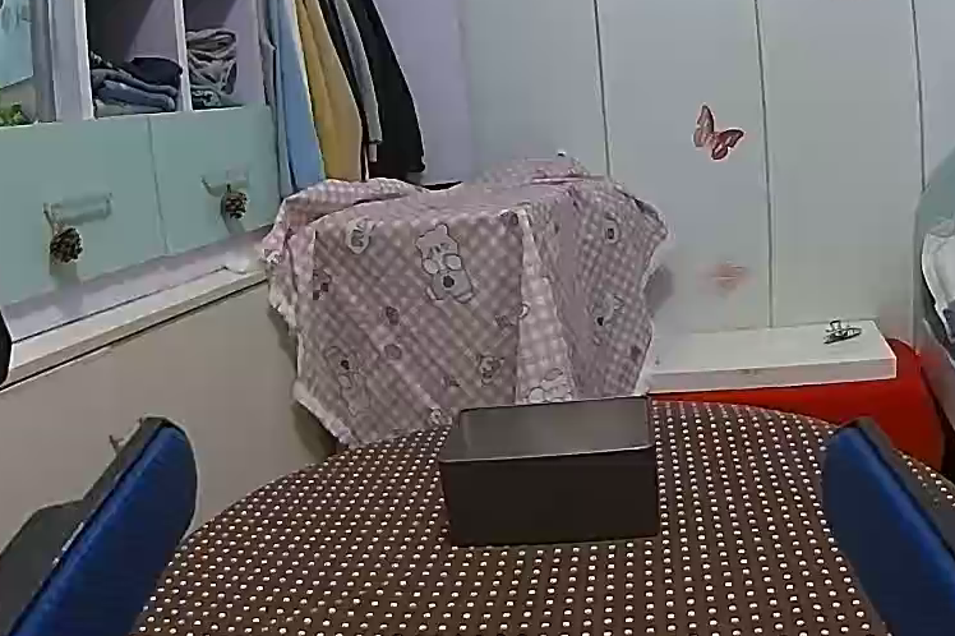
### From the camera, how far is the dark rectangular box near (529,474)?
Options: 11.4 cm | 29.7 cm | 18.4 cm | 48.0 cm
48.0 cm

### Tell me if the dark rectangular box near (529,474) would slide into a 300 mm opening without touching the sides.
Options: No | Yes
Yes

